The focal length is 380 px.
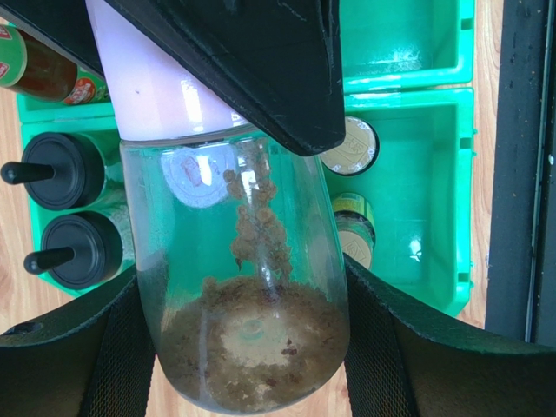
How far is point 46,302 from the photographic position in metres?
0.434

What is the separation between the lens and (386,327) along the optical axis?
90mm

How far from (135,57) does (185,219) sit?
0.115 feet

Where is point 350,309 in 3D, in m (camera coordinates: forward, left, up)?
(0.118, -0.022, -0.032)

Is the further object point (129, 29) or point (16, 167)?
point (16, 167)

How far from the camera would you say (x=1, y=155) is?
0.422 metres

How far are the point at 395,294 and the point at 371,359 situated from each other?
1.8cm

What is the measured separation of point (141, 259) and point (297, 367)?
0.159 feet

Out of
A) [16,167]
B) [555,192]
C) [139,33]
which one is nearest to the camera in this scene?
[139,33]

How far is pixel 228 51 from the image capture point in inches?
2.55

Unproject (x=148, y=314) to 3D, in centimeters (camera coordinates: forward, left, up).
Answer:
(10.1, 3.6, -2.9)

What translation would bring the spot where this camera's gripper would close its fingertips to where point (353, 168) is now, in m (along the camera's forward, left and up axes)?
(0.040, -0.047, 0.040)

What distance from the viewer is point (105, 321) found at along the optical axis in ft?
0.264

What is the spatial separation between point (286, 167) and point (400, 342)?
0.046 m

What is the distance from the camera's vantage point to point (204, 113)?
0.077 meters

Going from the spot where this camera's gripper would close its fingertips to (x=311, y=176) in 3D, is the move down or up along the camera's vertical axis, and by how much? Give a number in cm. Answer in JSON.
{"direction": "up", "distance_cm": 2.8}

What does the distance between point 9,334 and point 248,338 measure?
4.9 cm

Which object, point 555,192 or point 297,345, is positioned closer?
point 297,345

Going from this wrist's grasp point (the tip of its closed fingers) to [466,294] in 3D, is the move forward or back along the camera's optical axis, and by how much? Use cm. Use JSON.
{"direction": "forward", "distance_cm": 11.1}

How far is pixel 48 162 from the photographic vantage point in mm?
277

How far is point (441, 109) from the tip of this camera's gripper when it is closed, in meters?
0.198

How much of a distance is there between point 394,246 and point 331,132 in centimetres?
27.8

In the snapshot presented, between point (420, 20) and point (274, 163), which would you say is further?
point (420, 20)

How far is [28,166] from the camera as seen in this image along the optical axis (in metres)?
0.253

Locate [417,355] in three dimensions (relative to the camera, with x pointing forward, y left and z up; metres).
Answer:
(0.074, -0.027, -0.028)

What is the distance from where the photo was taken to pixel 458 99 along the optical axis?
0.244 meters

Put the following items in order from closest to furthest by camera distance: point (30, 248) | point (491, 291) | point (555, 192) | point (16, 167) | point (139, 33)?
point (139, 33)
point (16, 167)
point (555, 192)
point (491, 291)
point (30, 248)
